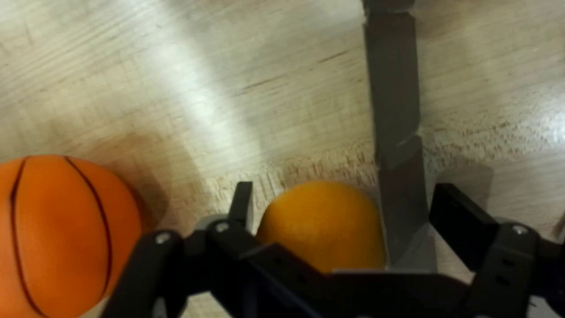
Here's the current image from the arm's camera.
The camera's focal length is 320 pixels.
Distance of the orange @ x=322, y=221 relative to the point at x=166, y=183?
~4.4 in
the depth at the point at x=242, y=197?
~5.4 in
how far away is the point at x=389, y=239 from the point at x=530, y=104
~3.2 in
